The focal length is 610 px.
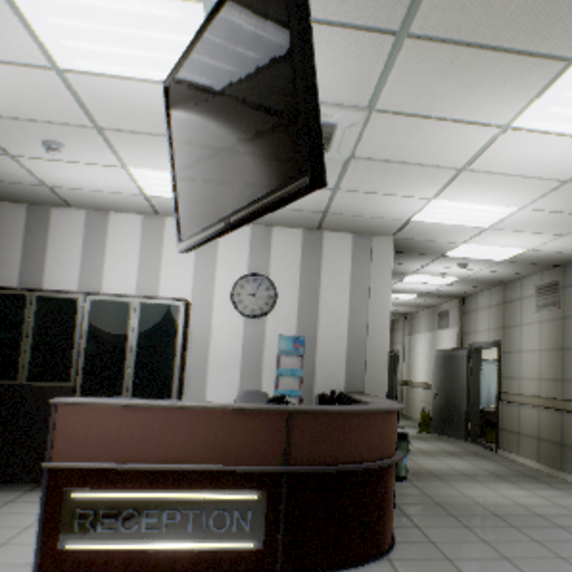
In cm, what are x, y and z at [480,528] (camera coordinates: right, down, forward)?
(193, 240, 578)

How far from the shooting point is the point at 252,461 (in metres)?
4.50

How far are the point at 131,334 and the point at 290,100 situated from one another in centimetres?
585

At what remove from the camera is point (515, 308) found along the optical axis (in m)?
11.0

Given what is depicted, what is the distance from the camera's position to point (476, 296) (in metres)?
13.2

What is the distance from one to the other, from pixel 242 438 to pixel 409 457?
670 cm

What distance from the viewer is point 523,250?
8341 millimetres

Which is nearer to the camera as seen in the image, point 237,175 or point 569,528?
point 237,175

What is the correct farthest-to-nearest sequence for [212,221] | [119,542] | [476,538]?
1. [476,538]
2. [119,542]
3. [212,221]

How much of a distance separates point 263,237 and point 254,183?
19.4ft

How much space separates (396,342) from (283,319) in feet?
45.6

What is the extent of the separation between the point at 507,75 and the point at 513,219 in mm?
3508

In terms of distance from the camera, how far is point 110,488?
4.45 metres

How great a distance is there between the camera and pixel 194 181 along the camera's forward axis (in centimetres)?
289

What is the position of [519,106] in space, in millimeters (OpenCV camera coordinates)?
(1555, -1191, 3901)

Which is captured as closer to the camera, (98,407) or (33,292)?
(98,407)

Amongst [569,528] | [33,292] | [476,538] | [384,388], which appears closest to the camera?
[476,538]

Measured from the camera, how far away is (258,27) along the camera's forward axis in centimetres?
213

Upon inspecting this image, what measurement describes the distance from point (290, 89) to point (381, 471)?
12.2 ft

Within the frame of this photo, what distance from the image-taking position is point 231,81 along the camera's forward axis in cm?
239

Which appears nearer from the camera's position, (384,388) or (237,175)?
(237,175)

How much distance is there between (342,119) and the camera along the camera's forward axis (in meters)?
4.32

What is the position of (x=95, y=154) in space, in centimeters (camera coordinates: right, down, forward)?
(-165, -117, 585)
